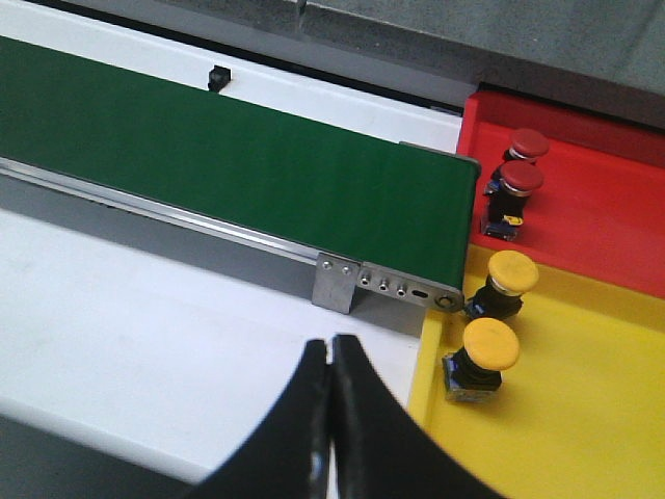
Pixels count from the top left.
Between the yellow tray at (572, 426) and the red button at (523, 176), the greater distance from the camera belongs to the red button.
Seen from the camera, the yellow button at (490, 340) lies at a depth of 14 inches.
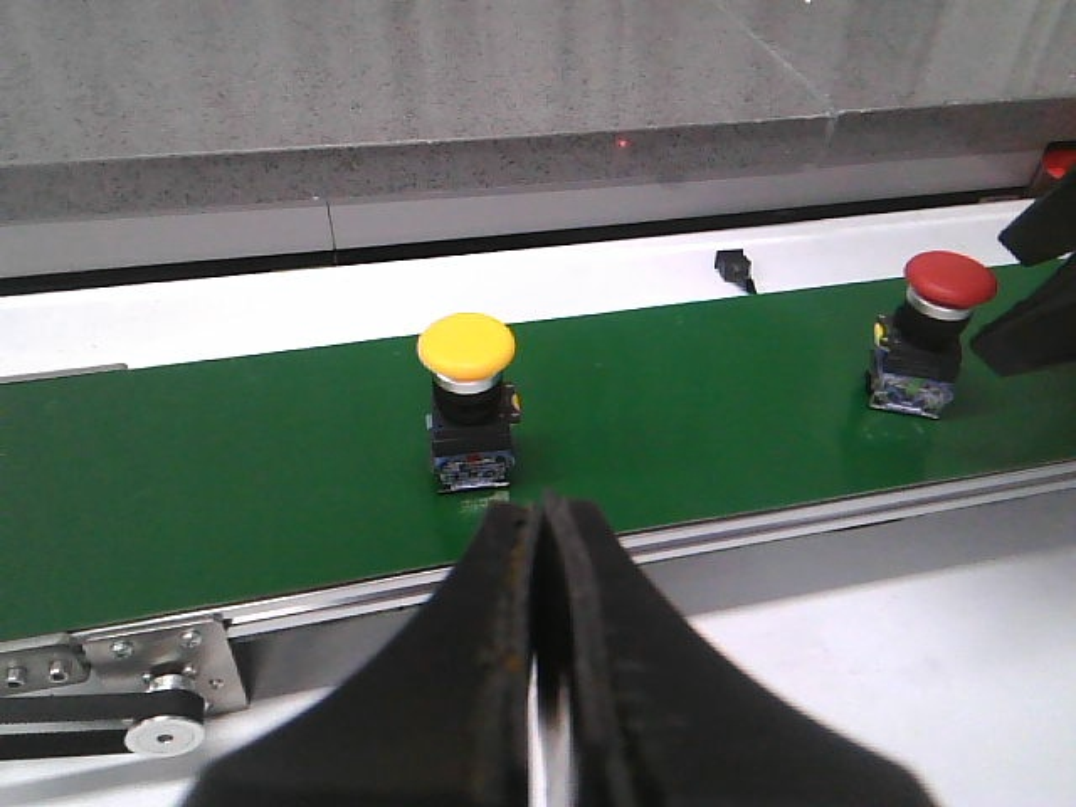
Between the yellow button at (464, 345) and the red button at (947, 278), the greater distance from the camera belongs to the red button.
